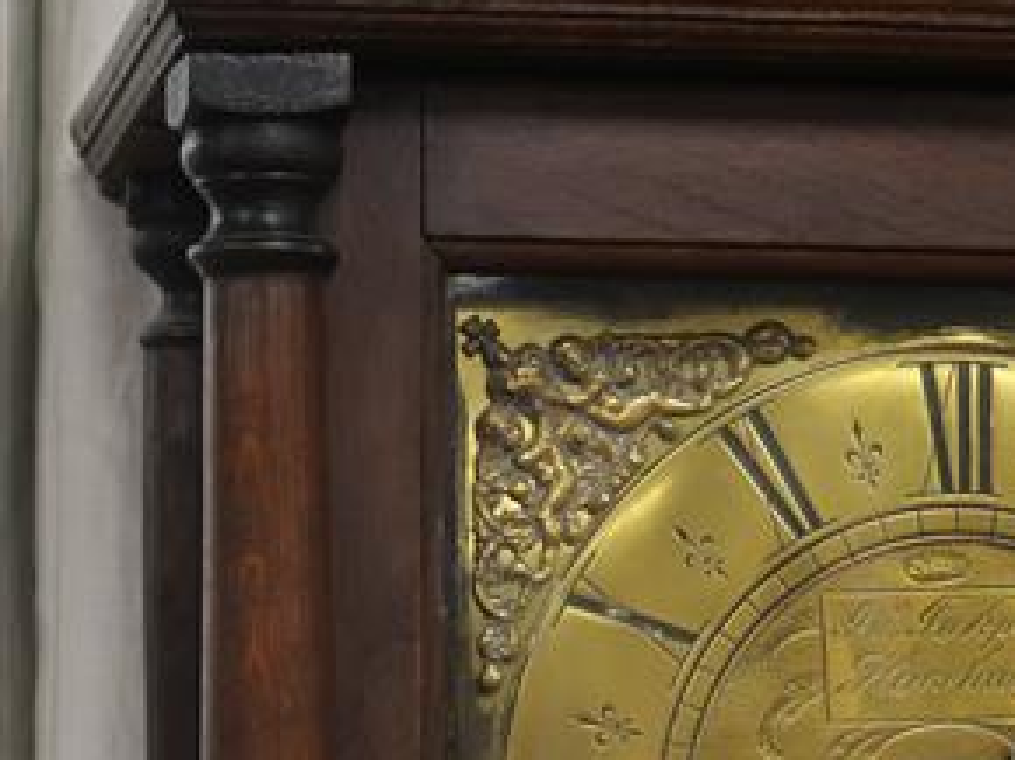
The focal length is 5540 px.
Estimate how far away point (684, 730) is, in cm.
138.6
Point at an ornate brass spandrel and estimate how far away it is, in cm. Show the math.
Location: (579, 446)
Endpoints: (477, 677), (764, 320)
Size in pixels = √((764 − 477)² + (677 − 320)²) = 458 px
Physical size ≈ 11.5 cm
Distance from the camera = focal length × physical size / size in pixels = 5540 × 11.5 / 458 = 139.1 cm
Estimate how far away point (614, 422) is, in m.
1.390
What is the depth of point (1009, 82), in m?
1.394
